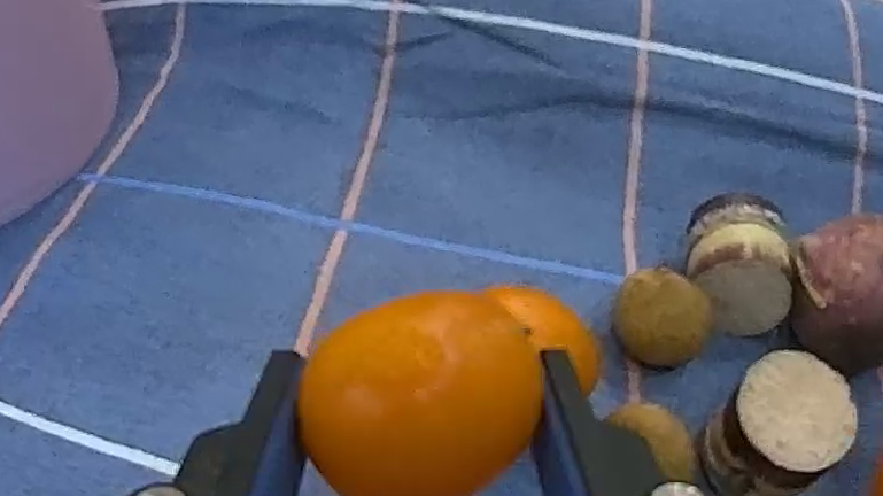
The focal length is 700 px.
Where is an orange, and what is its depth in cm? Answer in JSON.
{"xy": [421, 402], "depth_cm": 9.5}
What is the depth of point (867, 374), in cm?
18.5
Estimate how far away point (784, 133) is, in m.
0.23
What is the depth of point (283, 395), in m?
0.10
